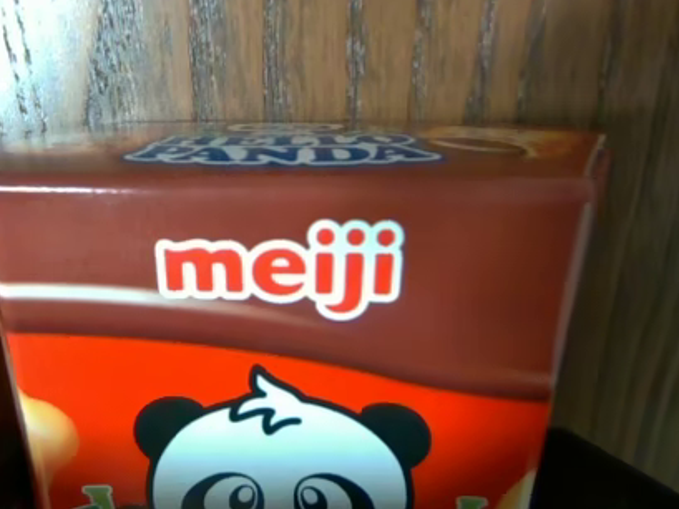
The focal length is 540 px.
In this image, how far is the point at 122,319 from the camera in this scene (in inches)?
2.36

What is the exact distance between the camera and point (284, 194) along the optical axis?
5.7 centimetres

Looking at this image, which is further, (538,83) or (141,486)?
(538,83)

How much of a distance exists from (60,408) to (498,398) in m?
0.054

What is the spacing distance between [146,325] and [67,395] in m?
0.014

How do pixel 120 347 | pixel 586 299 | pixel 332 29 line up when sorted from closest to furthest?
pixel 120 347 → pixel 332 29 → pixel 586 299

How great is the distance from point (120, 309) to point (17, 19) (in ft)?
0.174

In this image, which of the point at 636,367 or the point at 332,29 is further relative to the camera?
the point at 636,367

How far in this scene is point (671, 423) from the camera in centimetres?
11.6

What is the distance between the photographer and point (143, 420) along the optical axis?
0.064m

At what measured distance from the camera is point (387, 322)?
0.062 metres

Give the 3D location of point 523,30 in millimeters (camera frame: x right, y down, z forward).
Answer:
(28, -35, 87)

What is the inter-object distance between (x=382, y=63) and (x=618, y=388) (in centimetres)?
7.9

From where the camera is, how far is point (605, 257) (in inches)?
4.00

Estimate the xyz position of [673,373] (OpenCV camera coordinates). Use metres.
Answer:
(0.065, 0.024, 0.112)

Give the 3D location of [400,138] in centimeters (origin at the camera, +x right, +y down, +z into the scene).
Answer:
(0.8, -1.6, 7.7)

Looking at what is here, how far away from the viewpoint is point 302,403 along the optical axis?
0.213 feet

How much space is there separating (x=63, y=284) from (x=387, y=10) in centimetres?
6.2

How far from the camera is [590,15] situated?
0.087 meters

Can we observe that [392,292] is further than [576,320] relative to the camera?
No

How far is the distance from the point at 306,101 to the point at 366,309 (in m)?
0.041

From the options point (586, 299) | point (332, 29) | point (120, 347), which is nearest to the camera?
point (120, 347)

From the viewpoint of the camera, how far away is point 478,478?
0.070 m
